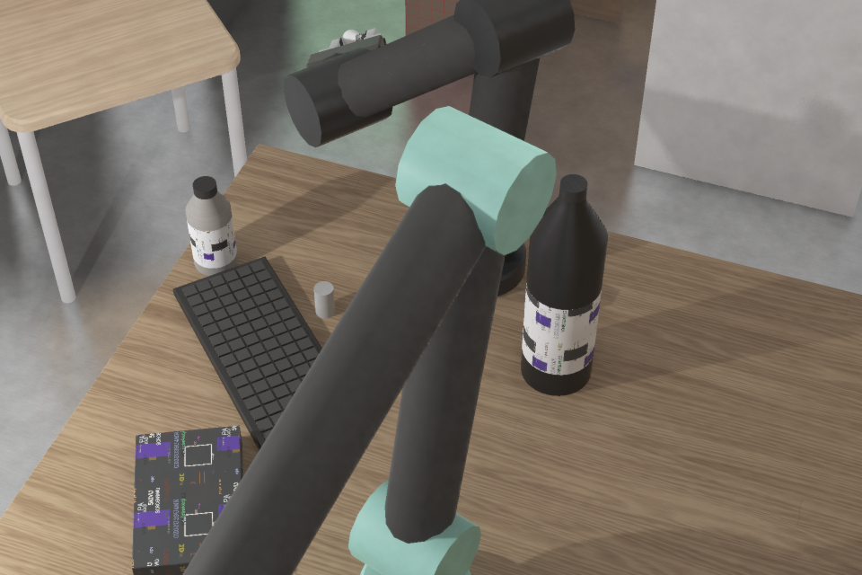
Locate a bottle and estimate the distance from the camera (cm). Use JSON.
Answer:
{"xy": [211, 228], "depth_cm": 185.6}

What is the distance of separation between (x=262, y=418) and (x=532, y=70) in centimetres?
52.0

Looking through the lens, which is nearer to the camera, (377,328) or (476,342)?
(377,328)

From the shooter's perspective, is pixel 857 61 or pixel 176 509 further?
pixel 857 61

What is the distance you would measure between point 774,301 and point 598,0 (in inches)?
66.61

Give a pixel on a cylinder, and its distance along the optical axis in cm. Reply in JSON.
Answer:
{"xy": [324, 299], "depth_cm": 184.0}

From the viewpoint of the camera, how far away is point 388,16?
11.410 ft

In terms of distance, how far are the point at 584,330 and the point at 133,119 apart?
70.02 inches

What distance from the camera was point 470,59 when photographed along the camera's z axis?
160.2 centimetres

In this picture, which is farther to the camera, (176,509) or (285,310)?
(285,310)

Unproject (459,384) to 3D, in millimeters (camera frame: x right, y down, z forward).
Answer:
(26, 89, 1326)

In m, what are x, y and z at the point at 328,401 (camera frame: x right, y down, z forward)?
(-0.080, 0.088, 1.127)

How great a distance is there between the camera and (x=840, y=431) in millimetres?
1741

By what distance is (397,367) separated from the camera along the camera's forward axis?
3.773 ft

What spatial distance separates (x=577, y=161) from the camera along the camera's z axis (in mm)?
3119

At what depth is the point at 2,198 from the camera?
9.965ft

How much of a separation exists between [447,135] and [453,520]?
446mm

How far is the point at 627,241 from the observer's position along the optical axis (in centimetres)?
196.4

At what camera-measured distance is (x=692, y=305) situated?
1883 mm
